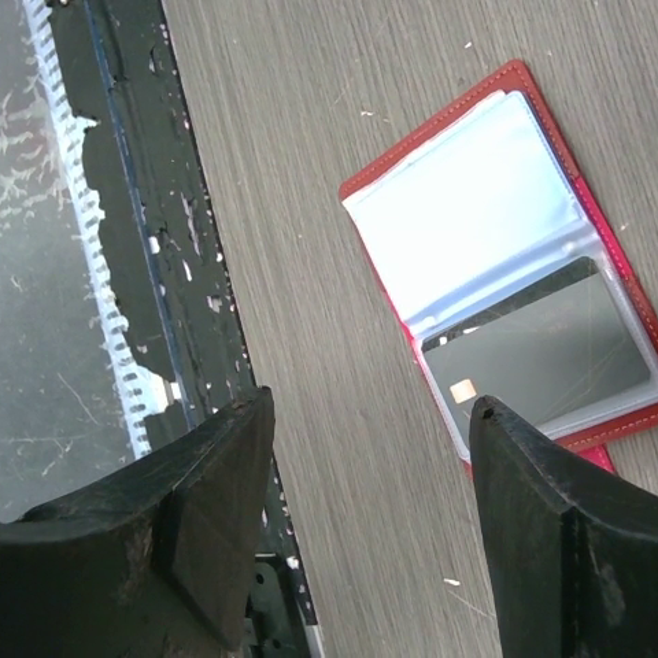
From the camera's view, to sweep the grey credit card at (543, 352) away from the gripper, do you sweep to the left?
no

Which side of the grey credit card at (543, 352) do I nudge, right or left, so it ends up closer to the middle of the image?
right

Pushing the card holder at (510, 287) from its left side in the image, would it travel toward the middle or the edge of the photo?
the edge

